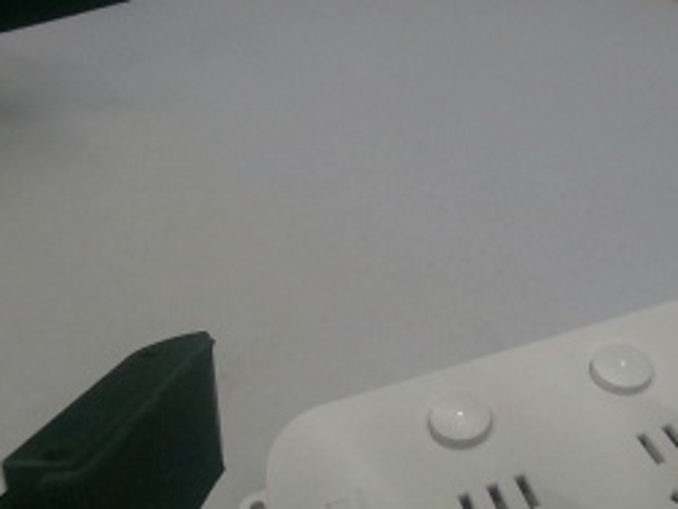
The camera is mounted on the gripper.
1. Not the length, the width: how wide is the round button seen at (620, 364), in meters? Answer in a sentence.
The width across the round button seen at (620, 364) works out to 0.014 metres.
